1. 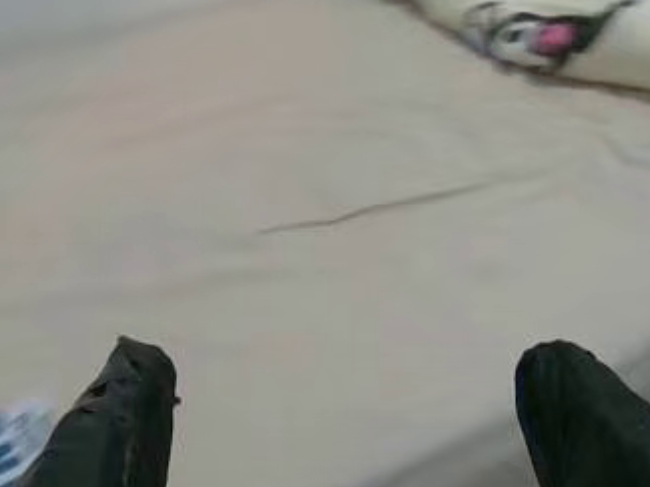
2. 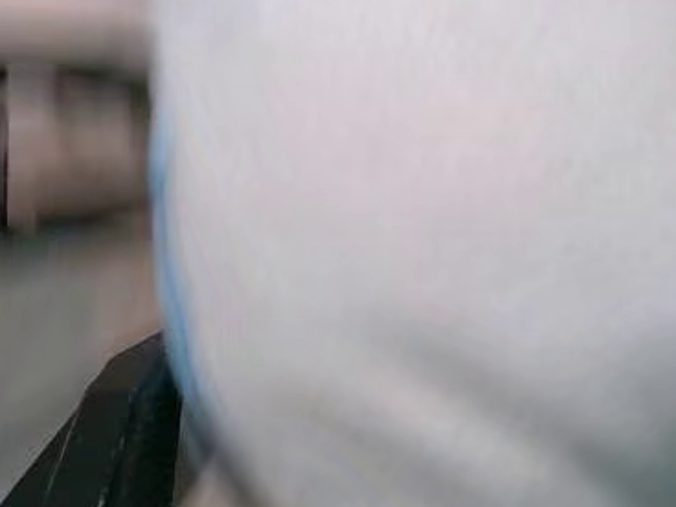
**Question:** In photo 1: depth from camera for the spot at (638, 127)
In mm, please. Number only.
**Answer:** 935

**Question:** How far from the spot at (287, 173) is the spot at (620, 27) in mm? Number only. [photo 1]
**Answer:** 416

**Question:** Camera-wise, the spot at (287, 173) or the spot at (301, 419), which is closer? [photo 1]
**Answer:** spot at (301, 419)

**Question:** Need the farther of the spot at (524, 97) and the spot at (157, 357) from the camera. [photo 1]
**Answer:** spot at (524, 97)

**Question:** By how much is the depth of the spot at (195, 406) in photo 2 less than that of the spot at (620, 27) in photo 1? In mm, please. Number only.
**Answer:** 862

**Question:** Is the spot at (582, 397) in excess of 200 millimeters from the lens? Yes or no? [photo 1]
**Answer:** No.

